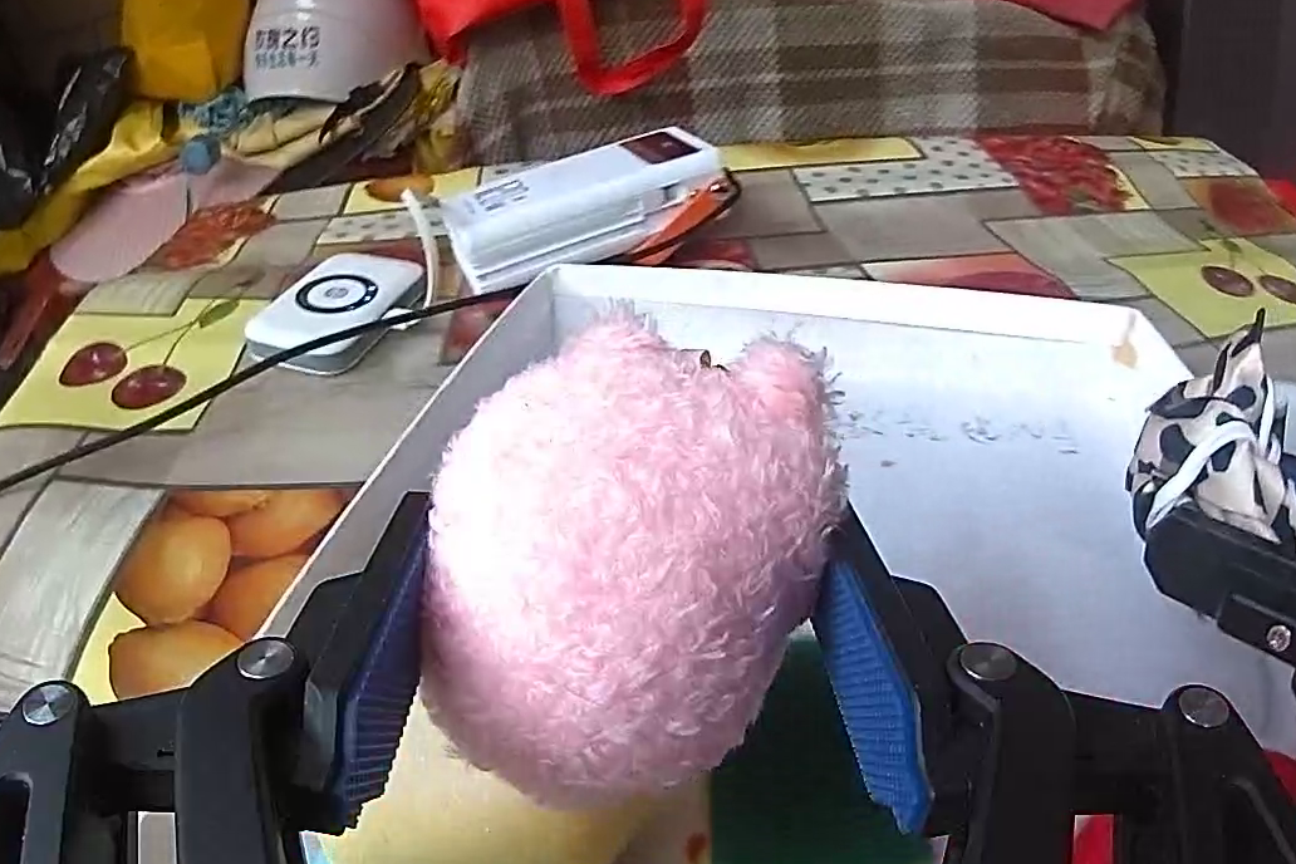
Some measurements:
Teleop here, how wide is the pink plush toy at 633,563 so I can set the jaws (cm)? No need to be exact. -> 5 centimeters or so.
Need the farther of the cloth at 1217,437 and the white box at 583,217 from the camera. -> The white box sits farther back.
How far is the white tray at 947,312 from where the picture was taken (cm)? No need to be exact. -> The depth is 27 centimeters.
